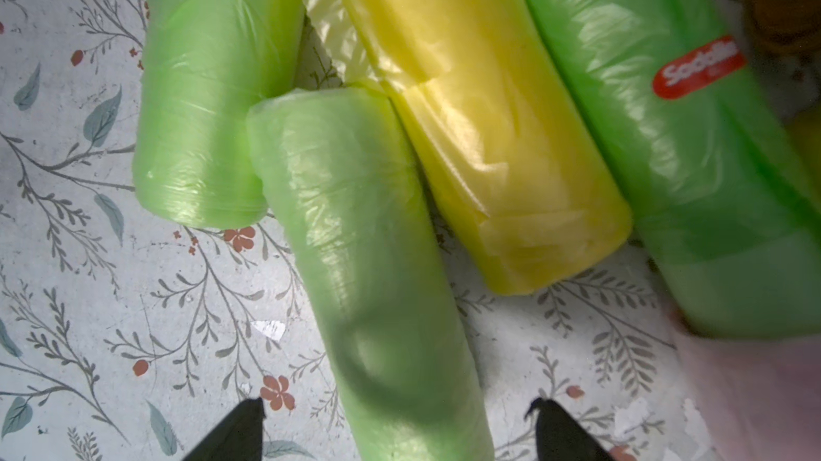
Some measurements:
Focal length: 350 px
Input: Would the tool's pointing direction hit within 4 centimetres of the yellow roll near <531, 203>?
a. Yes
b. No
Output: b. No
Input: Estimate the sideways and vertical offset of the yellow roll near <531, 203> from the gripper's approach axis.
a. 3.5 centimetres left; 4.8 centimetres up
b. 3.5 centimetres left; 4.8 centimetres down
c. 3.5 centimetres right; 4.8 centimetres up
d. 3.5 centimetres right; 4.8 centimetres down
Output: c. 3.5 centimetres right; 4.8 centimetres up
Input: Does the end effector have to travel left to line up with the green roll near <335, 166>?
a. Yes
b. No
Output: a. Yes
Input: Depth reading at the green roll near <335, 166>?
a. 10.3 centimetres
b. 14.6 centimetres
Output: a. 10.3 centimetres
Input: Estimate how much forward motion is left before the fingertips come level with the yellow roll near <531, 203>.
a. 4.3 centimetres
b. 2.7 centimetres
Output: b. 2.7 centimetres
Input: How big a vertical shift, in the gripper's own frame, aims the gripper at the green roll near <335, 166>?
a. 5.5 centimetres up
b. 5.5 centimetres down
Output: a. 5.5 centimetres up
